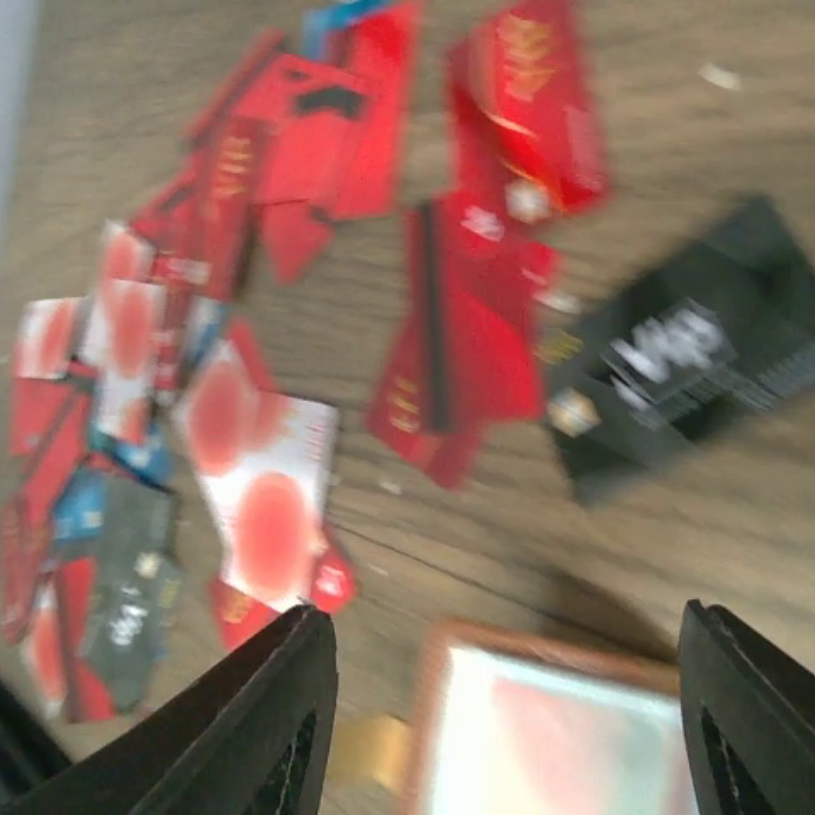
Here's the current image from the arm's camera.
1. If this image were mirrored left-to-right, would the black VIP card at <730, 326> then be to the right or left of the red card at <381, 43>?
left
2. If you covered the right half of this photo with your hand, would most of the black VIP card at <730, 326> still be visible?
no
3. At a constant speed, which of the red card at <381, 43> or the black VIP card at <730, 326> would the camera reach later if heading straight for it?
the red card
4. Would the red card at <381, 43> need a longer hook than the black VIP card at <730, 326> to pull it in to the camera?
yes
